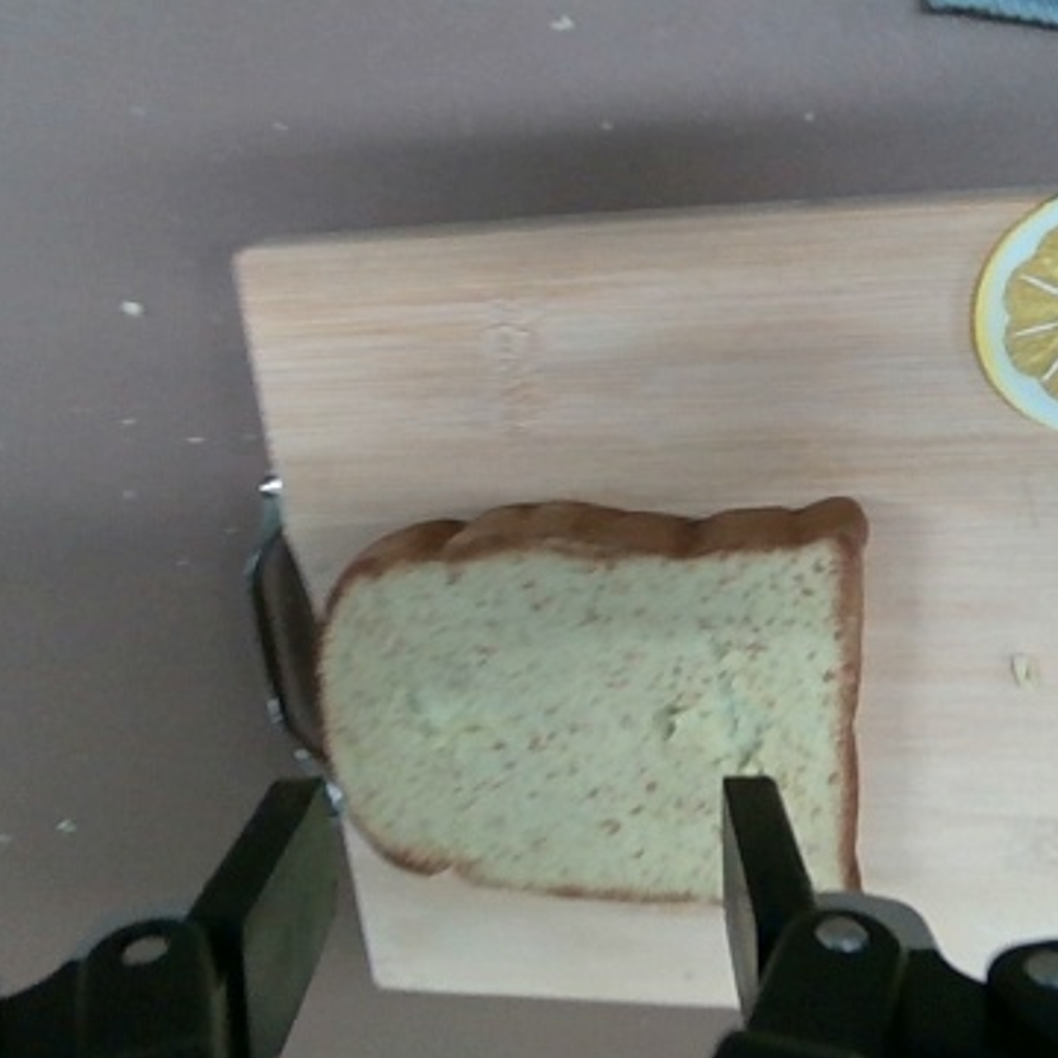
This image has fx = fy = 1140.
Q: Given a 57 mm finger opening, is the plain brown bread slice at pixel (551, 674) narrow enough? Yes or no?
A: No
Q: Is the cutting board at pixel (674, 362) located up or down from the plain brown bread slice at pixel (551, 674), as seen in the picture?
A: Up
